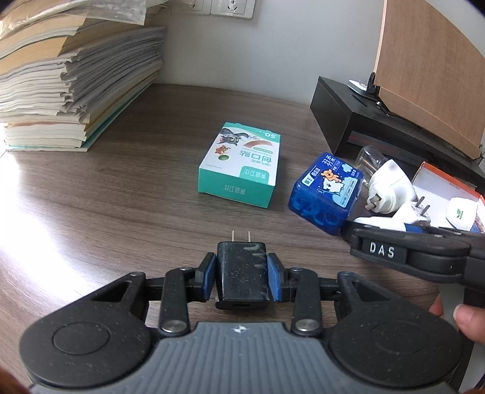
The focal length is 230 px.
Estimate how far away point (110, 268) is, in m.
0.150
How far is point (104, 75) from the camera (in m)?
0.224
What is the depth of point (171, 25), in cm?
33.9
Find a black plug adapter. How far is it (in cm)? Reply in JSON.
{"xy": [241, 274], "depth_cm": 13.6}
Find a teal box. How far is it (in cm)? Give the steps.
Position in the image: (238, 168)
Edge pixels: (206, 154), (276, 171)
Size in pixels = √((276 − 206)² + (171 − 154)²) = 72 px
Actual size ≈ 6.8 cm
Distance from the camera = focal length × actual size / size in pixels = 230 × 6.8 / 72 = 21.7 cm
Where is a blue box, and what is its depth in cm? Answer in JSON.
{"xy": [324, 196], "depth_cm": 19.4}
